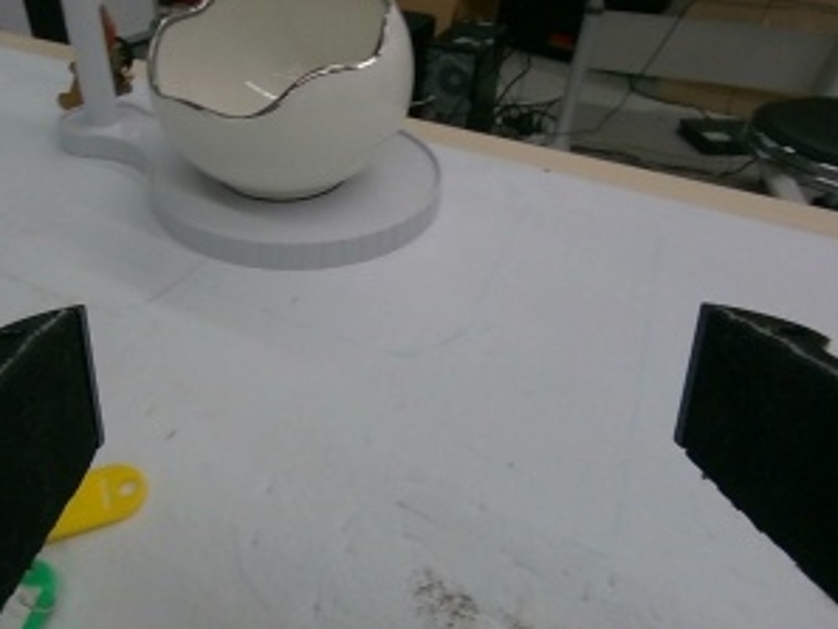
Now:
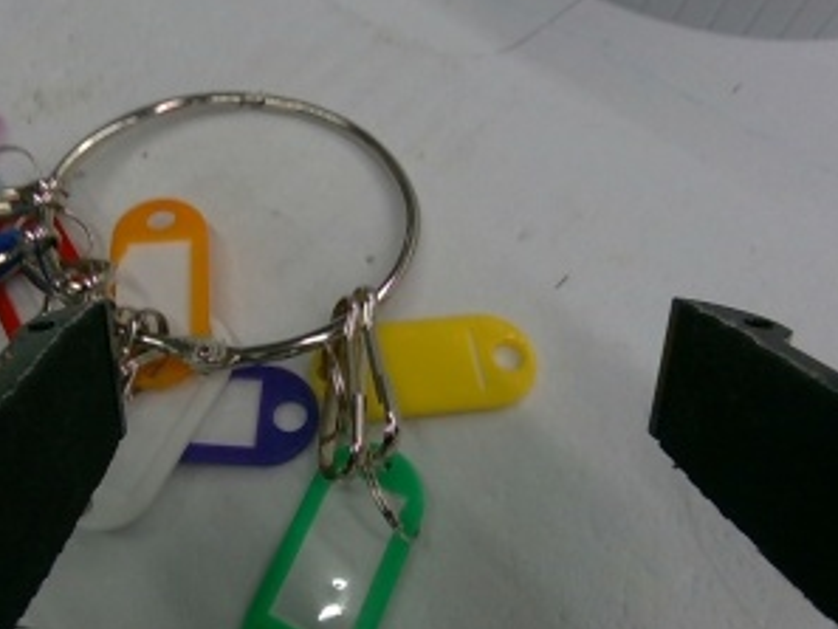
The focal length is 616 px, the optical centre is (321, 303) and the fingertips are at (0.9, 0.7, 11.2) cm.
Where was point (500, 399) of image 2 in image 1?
[121, 514]
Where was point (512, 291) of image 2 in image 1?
[138, 447]
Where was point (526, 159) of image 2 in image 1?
[157, 364]
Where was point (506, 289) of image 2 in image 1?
[134, 446]
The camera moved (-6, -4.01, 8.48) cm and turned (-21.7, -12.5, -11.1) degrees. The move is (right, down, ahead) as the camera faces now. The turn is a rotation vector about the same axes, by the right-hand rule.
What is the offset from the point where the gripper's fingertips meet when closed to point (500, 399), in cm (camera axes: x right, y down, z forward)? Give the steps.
Match in image 1: (121, 514)
Lens distortion: small
Corrected for the turn = (121, 514) rotated by (21.7, 12.5, 11.1) degrees = (256, 244)
Disparity in x = 256 - 500 = -244 px
Pixels from centre = 256 - 321 = -65 px
Depth = (focal length · move right - pixels from centre · move ahead) / disparity = (616 · (-6) - (-65) · 8.48) / (-244) = (-3696 - (-551.2)) / (-244) = -3144.8 / (-244) = 12.9 cm
Right of the camera = (x - centre x) · depth / focal length = (500 - 321) · 12.9 / 616 = 3.7 cm
Down from the camera = (y - centre y) · depth / focal length = (399 - 303) · 12.9 / 616 = 2.0 cm
Offset = (right, down, depth) - fingertips = (3.7, 2.0, 12.9) - (0.9, 0.7, 11.2) = (2.8, 1.3, 1.7) cm
Would the fingertips close on that exact spot? maybe
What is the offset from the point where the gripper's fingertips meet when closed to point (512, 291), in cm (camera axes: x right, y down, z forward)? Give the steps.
Match in image 1: (138, 447)
Lens distortion: small
Corrected for the turn = (138, 447) rotated by (21.7, 12.5, 11.1) degrees = (278, 187)
Disparity in x = 278 - 512 = -234 px
Pixels from centre = 278 - 321 = -43 px
Depth = (focal length · move right - pixels from centre · move ahead) / disparity = (616 · (-6) - (-43) · 8.48) / (-234) = (-3696 - (-364.64)) / (-234) = -3331.36 / (-234) = 14.2 cm
Right of the camera = (x - centre x) · depth / focal length = (512 - 321) · 14.2 / 616 = 4.4 cm
Down from the camera = (y - centre y) · depth / focal length = (291 - 303) · 14.2 / 616 = -0.3 cm
Offset = (right, down, depth) - fingertips = (4.4, -0.3, 14.2) - (0.9, 0.7, 11.2) = (3.5, -1.0, 3.0) cm
Would the fingertips close on that exact spot? no
